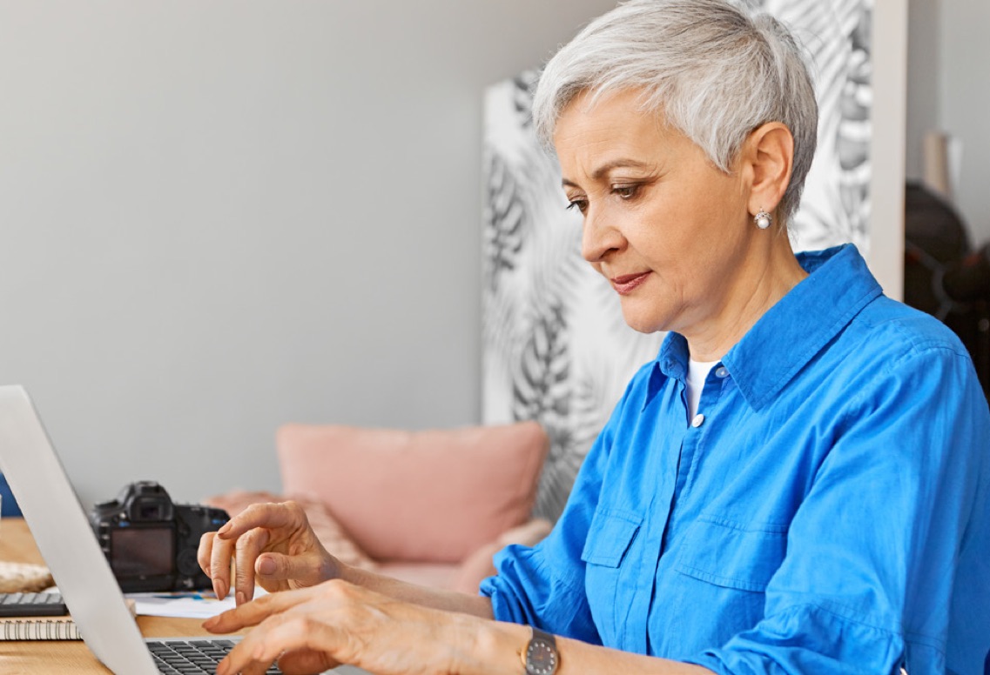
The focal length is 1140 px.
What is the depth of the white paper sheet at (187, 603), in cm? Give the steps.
Opposite edges: (130, 600), (267, 592)
Actual size ≈ 17.5 cm
Apparent size = √((267 - 130)² + (600 - 592)²) = 137 px
Depth = focal length × actual size / apparent size = 1140 × 17.5 / 137 = 145.6 cm
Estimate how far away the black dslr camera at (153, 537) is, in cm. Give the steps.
Opposite edges: (93, 518), (230, 518)
Actual size ≈ 18.8 cm
Apparent size = 230 - 93 = 137 px
Depth = focal length × actual size / apparent size = 1140 × 18.8 / 137 = 156.4 cm
